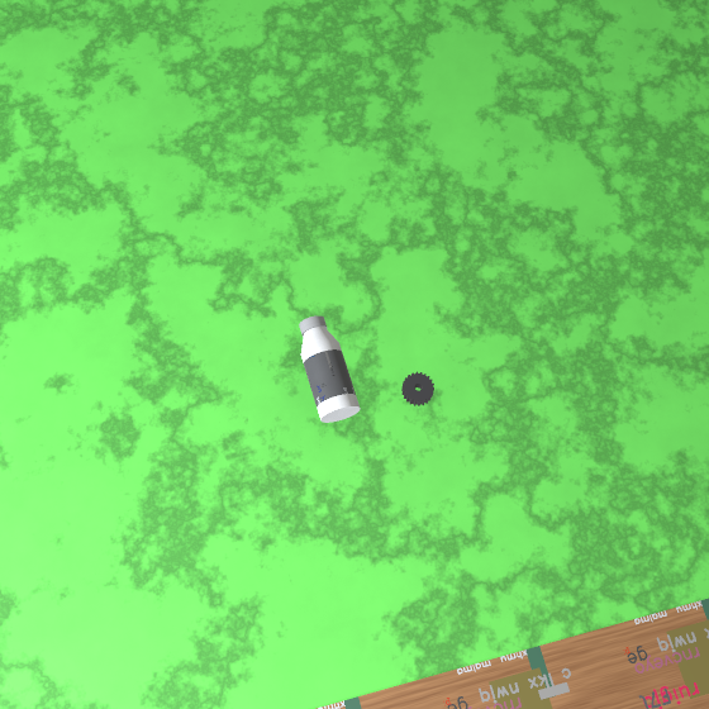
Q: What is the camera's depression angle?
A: 70 degrees
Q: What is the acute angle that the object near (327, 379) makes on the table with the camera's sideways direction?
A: 73 degrees
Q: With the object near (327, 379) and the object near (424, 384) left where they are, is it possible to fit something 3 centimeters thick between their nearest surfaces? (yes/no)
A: Yes
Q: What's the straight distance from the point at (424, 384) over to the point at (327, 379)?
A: 11 centimeters
